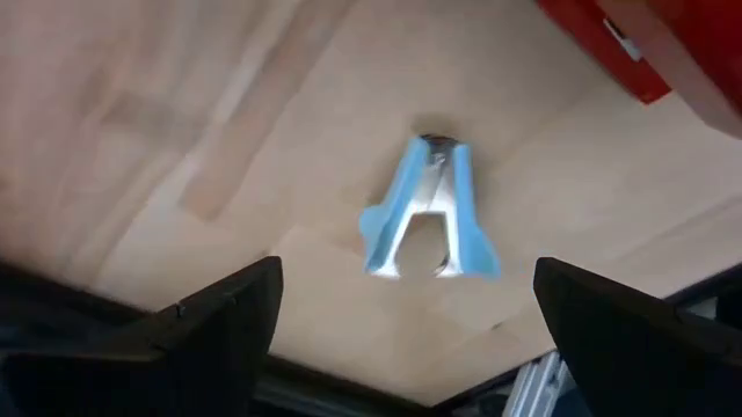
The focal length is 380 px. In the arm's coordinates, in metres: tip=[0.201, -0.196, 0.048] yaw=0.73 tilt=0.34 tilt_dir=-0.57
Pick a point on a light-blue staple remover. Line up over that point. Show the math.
Light-blue staple remover: pixel (431, 189)
Spot straight below the gripper: (395, 215)
Offset right in the picture ≈ 0.011 m
Offset up in the picture ≈ 0.010 m
Picture right, in the arm's axes = (cos(yaw), sin(yaw)) = (cos(0.73), sin(0.73)) = (0.745, 0.667)
Picture up, in the arm's axes = (-sin(yaw), cos(yaw)) = (-0.667, 0.745)
Move = offset right × picture right + offset up × picture up = 0.011 × (0.745, 0.667) + 0.010 × (-0.667, 0.745) = (0.002, 0.015) m
Target = tip + move = (0.201, -0.196) + (0.002, 0.015) = (0.203, -0.181) m
Distance to move = √(0.002² + 0.015²) = 0.015 m
Lined up to begin with (within 0.02 m)? 0.015 < 0.02, so yes
